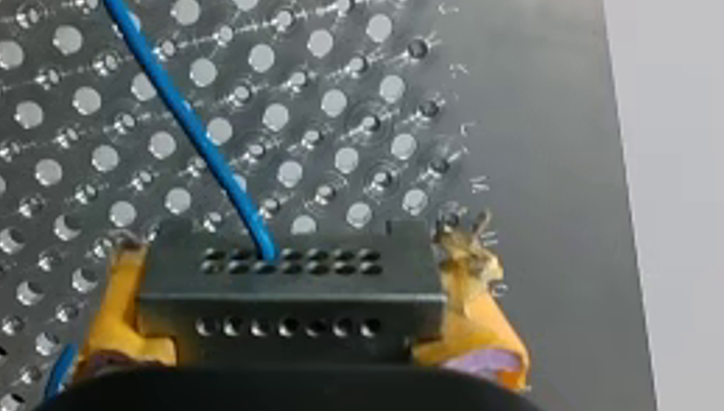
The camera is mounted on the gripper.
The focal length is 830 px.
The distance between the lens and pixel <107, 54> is 27.3 cm.
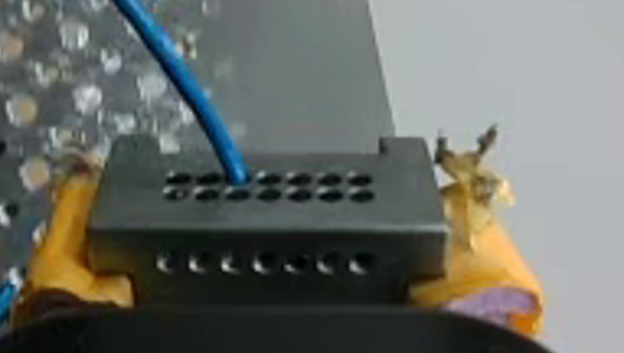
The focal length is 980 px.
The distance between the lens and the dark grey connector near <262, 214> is 11.9 cm.
